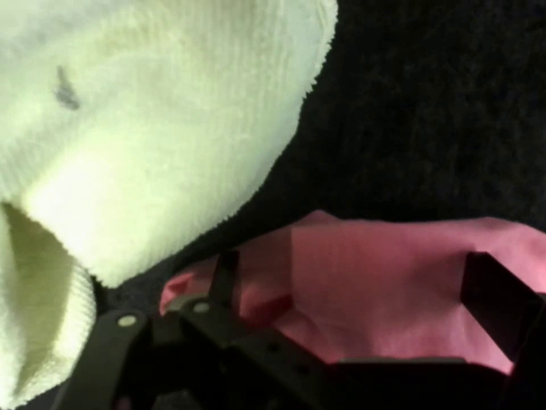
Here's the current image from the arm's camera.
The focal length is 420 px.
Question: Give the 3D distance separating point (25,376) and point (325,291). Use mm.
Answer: 111 mm.

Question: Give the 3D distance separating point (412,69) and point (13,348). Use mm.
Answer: 174 mm.

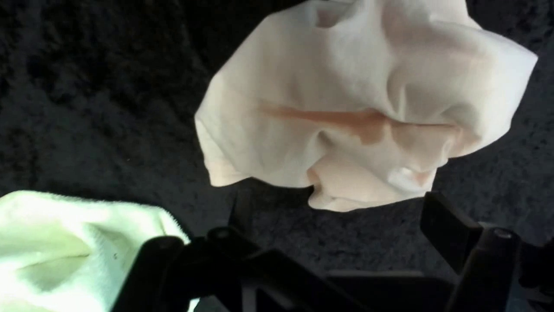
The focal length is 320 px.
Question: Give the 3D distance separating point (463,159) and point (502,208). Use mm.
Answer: 72 mm.

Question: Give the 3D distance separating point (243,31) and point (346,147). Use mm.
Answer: 125 mm.

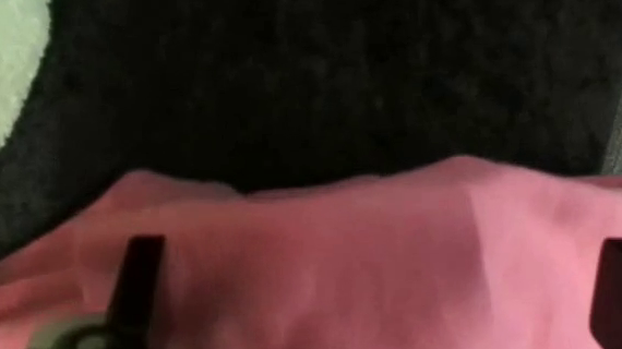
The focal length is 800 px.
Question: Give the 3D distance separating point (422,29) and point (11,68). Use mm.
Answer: 106 mm.

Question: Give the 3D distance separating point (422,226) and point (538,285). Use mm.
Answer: 35 mm.

